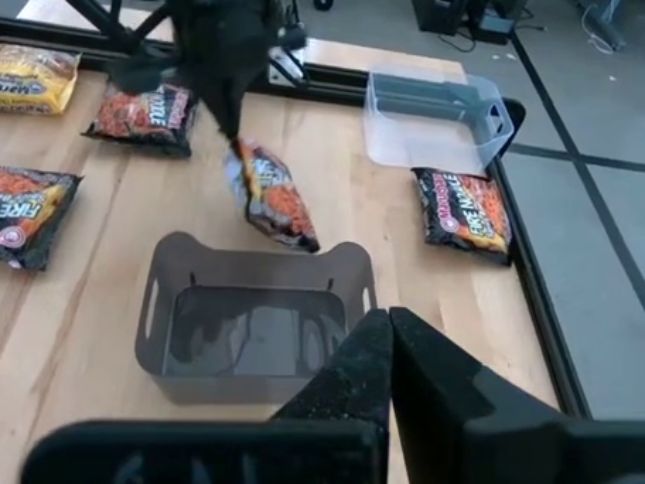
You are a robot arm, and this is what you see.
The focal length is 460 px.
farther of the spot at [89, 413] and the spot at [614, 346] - The spot at [614, 346].
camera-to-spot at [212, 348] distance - 0.439 m.
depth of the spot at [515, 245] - 0.570 m.
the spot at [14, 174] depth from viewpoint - 0.495 m.
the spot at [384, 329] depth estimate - 0.090 m.
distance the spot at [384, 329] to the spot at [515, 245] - 0.534 m.
